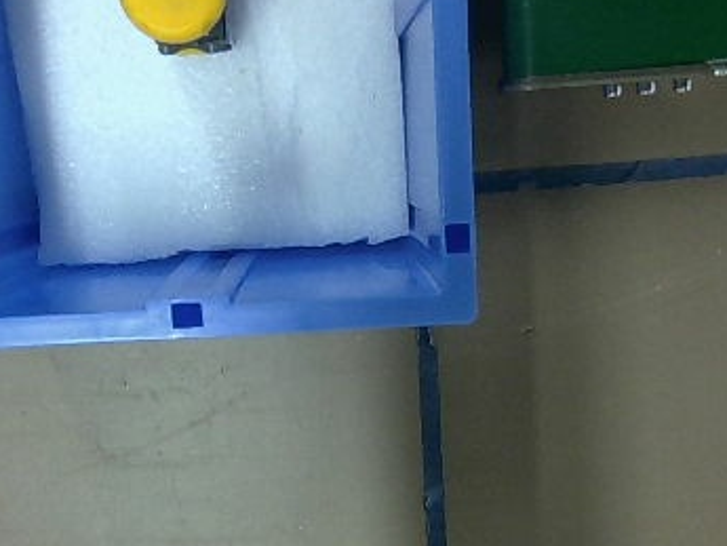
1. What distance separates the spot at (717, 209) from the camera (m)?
About 0.481 m.
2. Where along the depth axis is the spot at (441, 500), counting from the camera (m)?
About 0.494 m.
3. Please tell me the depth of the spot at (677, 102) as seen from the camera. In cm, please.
That's 47.4 cm.
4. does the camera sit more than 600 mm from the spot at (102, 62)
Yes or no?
No
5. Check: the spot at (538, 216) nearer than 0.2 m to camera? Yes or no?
No
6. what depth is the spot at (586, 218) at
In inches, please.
18.9 in.
